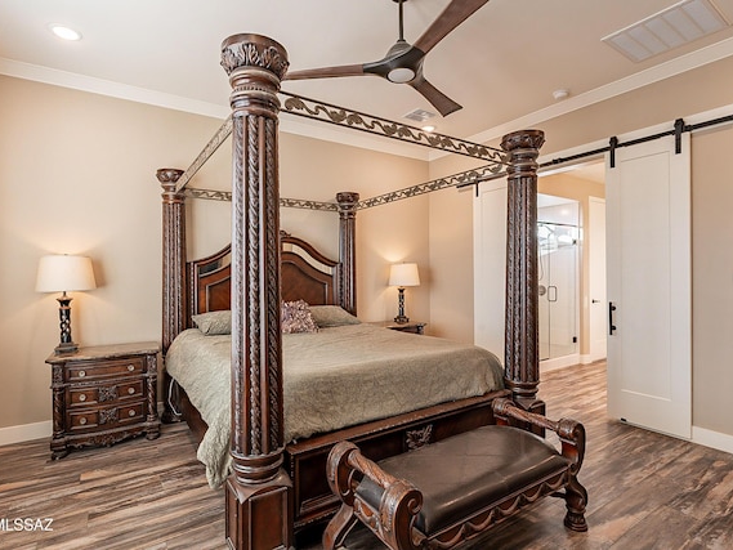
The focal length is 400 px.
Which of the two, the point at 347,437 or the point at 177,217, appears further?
the point at 177,217

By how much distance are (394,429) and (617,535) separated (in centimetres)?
124

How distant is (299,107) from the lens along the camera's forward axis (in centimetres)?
190

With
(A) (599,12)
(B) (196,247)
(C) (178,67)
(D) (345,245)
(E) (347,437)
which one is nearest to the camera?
(E) (347,437)

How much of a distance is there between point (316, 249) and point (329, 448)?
2.96 meters

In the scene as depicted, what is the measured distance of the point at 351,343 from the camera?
10.4ft

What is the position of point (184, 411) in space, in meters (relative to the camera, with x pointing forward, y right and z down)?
(3.27, -1.52, 1.14)

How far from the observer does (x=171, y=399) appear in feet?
11.8

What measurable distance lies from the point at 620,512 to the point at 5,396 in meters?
4.46

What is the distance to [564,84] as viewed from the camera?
376cm

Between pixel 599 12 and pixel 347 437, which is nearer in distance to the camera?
pixel 347 437

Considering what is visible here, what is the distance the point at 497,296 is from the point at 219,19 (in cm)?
395

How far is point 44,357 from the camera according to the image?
3269 millimetres

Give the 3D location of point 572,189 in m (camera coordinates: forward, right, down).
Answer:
(6.17, 3.13, -1.29)

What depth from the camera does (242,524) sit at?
1633 millimetres

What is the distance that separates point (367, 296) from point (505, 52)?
3045 mm

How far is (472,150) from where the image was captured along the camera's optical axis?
8.85ft

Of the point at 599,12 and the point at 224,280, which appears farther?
the point at 224,280

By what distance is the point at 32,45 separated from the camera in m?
2.91

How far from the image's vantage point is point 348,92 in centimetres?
382

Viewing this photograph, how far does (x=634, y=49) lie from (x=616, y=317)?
225cm

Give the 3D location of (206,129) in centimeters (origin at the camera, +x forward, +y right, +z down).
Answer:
(403, -164, -149)

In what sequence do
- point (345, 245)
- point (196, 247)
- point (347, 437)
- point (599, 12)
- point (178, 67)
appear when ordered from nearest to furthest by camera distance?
point (347, 437) < point (599, 12) < point (178, 67) < point (196, 247) < point (345, 245)
